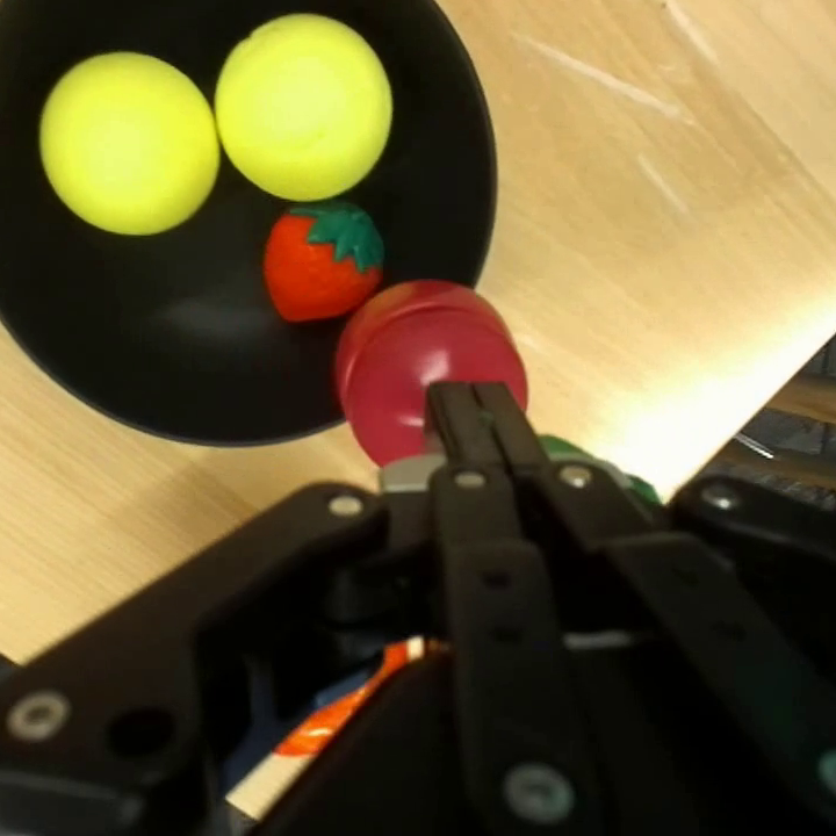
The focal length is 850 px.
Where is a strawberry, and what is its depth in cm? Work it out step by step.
Location: (321, 267)
Edges: (263, 270), (385, 252)
Apparent span = sqrt((385 - 263)^2 + (270 - 252)^2) = 123 px
Actual span: about 4.4 cm
Distance from the camera = focal length * actual span / apparent span = 850 * 4.4 / 123 = 30.4 cm
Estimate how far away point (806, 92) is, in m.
0.347
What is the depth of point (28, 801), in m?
0.074
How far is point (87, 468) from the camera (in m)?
0.353
